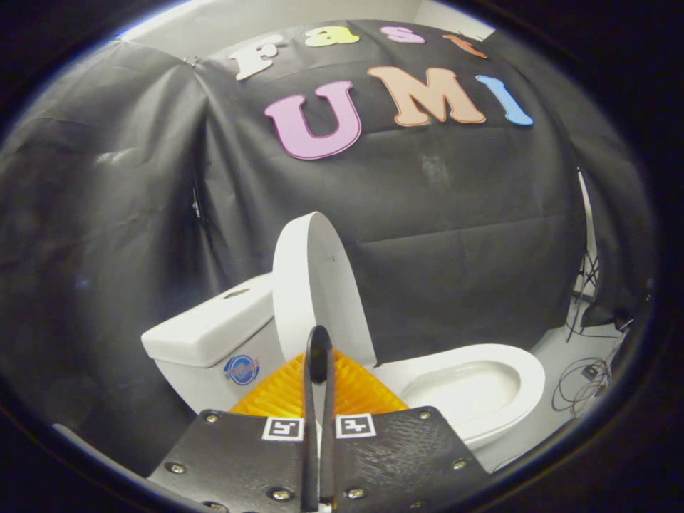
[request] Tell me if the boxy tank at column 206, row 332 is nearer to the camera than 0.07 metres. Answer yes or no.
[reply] no
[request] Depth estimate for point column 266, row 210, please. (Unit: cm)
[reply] 72.2
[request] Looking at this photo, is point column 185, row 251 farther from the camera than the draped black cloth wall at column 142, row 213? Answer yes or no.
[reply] yes
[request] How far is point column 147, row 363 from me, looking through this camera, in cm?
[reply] 37.3
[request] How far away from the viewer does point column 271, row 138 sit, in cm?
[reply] 68.6
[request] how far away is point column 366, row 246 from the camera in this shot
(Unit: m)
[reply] 0.710
